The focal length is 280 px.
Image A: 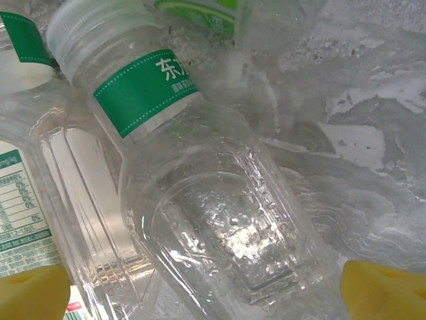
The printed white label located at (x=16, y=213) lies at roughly 158 mm from the camera.
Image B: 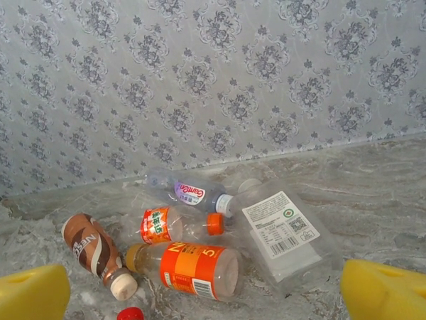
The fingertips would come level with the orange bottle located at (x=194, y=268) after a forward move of 162 mm.
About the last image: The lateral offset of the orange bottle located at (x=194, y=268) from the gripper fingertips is 9 mm left.
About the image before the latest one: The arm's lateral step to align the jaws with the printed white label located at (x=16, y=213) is 107 mm left.
